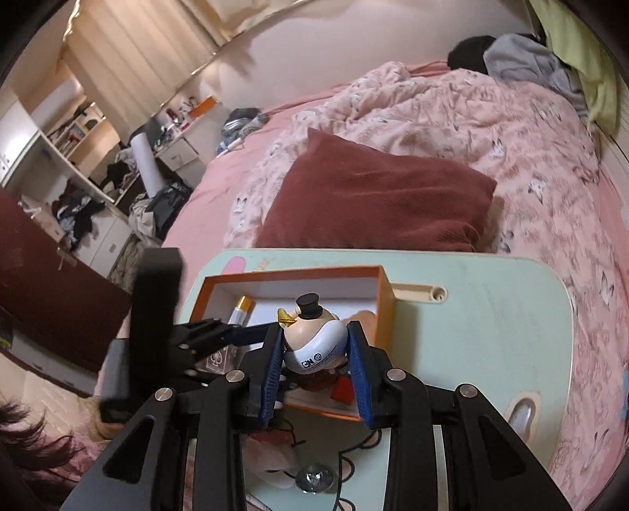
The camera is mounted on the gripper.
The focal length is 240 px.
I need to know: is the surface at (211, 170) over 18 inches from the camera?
yep
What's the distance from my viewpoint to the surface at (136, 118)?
122.9 centimeters
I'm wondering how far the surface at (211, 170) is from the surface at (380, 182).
92.0 centimeters
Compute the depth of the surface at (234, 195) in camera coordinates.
74.0 centimeters
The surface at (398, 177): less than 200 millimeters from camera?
nope
